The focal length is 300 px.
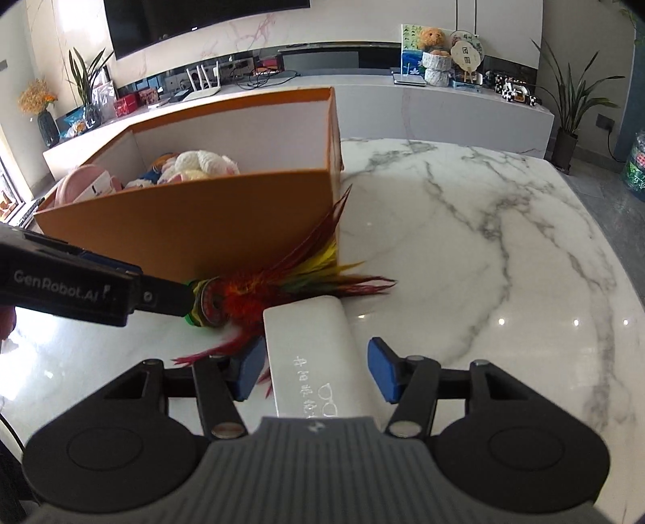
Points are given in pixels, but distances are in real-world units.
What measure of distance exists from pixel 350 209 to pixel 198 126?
0.755 ft

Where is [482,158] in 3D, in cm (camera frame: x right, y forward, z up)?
(26.6, 41.5, 18.4)

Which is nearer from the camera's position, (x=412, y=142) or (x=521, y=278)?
(x=521, y=278)

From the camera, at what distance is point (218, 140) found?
36.1 centimetres

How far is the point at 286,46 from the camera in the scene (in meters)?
1.26

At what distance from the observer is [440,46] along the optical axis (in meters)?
1.04

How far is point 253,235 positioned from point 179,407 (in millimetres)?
138

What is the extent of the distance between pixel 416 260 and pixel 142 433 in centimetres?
26.4

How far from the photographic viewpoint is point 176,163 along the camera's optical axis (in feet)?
0.99

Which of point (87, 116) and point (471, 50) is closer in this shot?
point (471, 50)

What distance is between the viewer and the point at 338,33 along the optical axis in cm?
116.3

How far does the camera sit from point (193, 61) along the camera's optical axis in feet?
4.34

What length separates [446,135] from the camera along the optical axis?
124.3cm

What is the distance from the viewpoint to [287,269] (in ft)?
0.69

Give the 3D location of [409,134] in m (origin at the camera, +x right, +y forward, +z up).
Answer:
(0.428, 1.283, 0.648)

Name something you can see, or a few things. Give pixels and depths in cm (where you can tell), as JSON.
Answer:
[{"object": "white glasses case", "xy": [318, 363]}, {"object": "shuttlecock", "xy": [226, 298], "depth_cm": 21.8}]

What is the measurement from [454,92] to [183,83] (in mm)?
1489

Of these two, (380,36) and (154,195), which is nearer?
(154,195)
